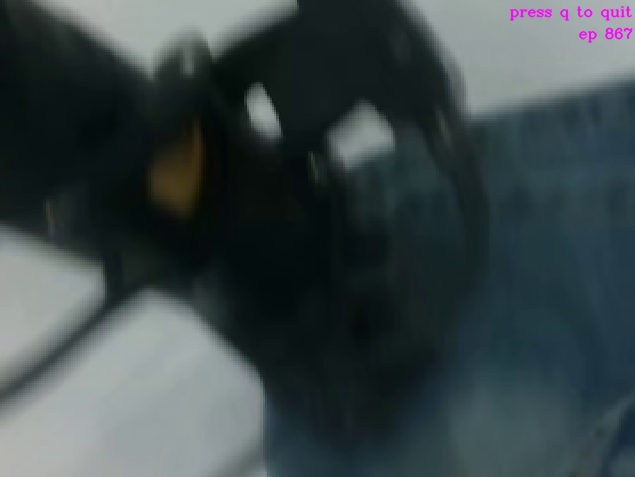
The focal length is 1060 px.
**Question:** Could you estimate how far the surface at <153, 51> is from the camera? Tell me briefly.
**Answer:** 55.3 cm or so.

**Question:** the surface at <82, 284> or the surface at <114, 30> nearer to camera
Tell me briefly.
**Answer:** The surface at <82, 284> is closer to the camera.

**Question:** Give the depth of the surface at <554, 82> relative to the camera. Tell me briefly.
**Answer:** I'd estimate 44.3 cm.

